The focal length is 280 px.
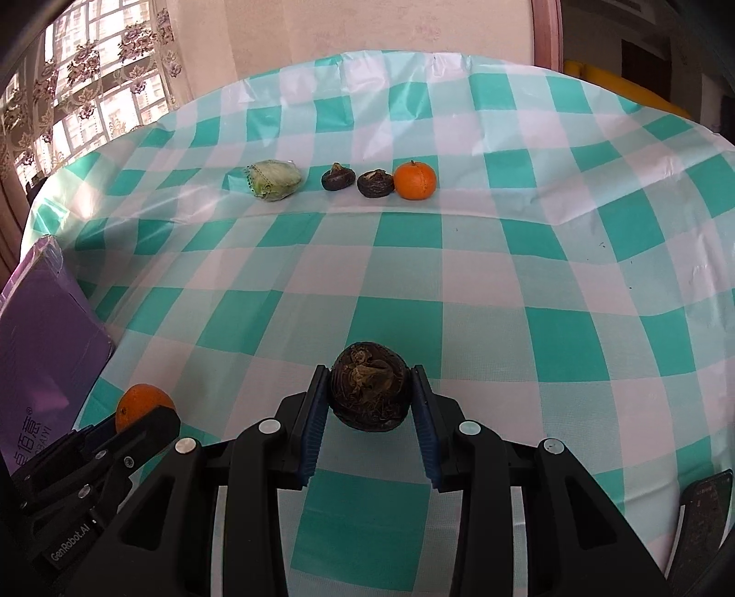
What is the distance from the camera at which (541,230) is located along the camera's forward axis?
0.226 meters

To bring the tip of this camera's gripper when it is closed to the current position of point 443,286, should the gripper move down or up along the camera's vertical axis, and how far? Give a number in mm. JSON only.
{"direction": "up", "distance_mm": 49}

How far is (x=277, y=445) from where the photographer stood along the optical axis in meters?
0.072

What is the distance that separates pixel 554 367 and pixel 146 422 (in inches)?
8.63

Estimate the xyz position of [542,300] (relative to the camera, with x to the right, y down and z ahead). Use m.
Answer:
(0.121, -0.003, 0.173)

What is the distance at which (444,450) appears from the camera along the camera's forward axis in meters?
0.071

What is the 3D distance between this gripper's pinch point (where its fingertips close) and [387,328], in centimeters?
5.0

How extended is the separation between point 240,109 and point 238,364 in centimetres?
40.2

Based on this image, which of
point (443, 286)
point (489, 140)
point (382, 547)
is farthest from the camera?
point (489, 140)

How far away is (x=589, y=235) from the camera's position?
0.202m

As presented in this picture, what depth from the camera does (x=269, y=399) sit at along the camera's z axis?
5.80 inches

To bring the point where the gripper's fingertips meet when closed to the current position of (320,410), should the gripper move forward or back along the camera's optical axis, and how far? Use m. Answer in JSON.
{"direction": "back", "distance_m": 0.030}

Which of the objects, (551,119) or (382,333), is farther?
(551,119)

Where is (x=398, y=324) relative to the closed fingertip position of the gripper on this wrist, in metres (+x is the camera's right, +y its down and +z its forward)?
(0.017, -0.024, 0.044)

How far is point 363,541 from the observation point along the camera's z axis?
93mm

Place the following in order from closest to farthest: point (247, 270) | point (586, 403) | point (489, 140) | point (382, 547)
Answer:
point (382, 547)
point (586, 403)
point (247, 270)
point (489, 140)

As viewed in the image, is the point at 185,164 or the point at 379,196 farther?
the point at 185,164

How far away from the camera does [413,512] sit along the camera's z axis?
10.1 centimetres

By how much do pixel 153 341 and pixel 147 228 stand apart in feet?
0.687

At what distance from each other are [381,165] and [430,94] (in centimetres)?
12.2

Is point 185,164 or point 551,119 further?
point 185,164

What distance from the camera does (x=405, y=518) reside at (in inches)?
3.93

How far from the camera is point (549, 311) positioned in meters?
0.166

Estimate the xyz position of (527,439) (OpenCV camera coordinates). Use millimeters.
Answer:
(80, 68, 115)

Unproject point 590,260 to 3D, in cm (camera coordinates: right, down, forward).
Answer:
(19.6, -3.9, 19.3)

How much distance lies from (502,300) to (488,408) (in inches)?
3.11

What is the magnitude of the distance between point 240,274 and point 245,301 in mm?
39
